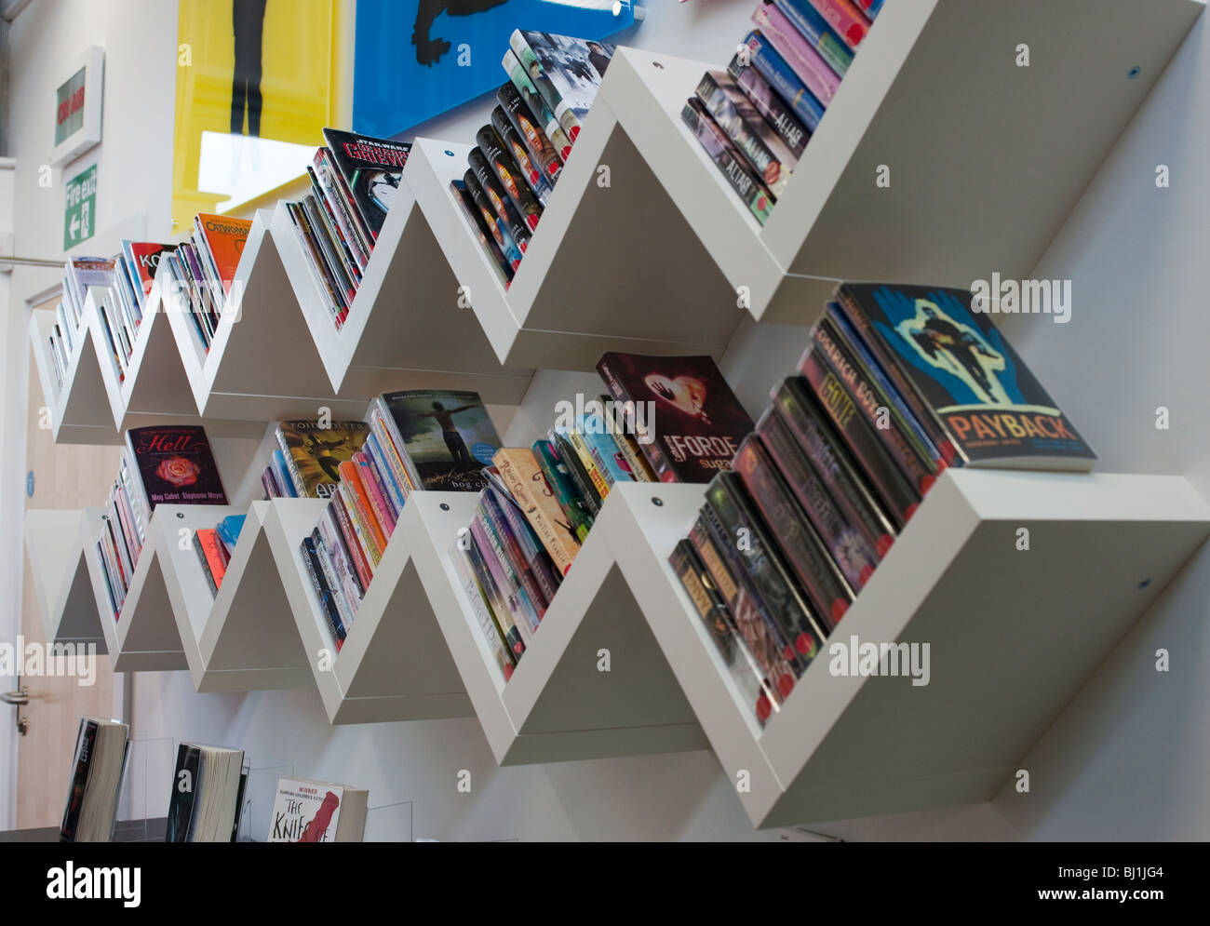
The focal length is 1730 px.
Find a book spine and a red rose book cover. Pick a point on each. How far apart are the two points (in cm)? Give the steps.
Book spine: pixel (794, 535), depth ≈ 136.8 cm
Red rose book cover: pixel (176, 465), depth ≈ 287.7 cm
Difference in the image plane ≈ 86.4 cm
Depth difference = 287.7 − 136.8 = 150.9 cm
Straight-line distance = √(difference in the image plane² + depth difference²) = √(86.4² + 150.9²) = 173.9 cm
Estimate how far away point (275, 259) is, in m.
2.250
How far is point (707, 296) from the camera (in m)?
1.768
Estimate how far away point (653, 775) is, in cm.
193.8
